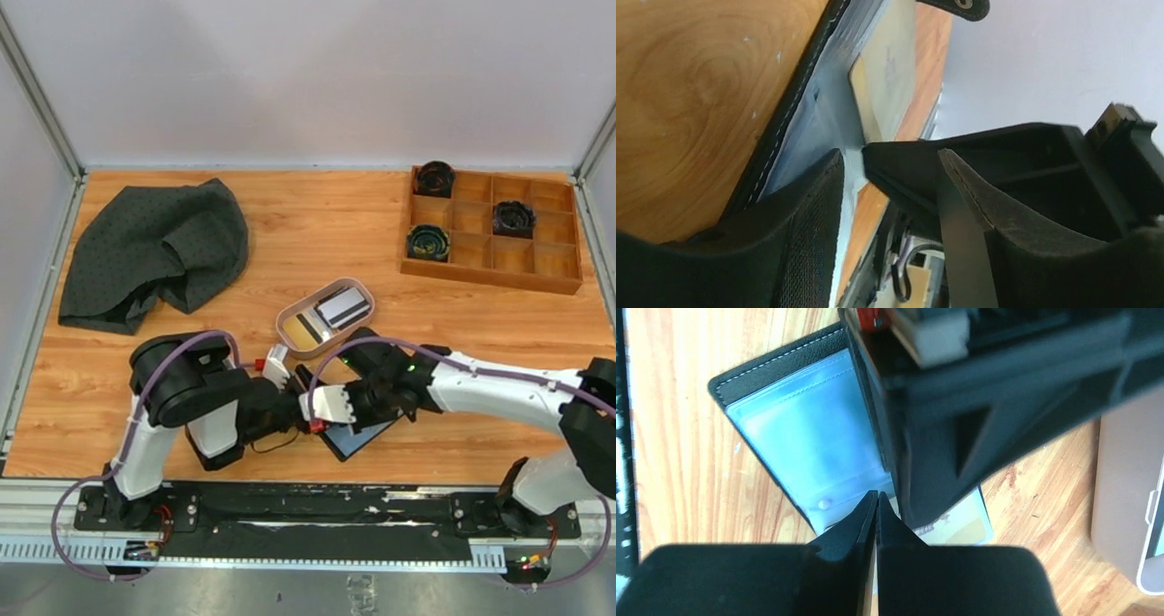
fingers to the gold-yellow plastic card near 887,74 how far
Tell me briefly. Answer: I'd put it at 3.3 cm.
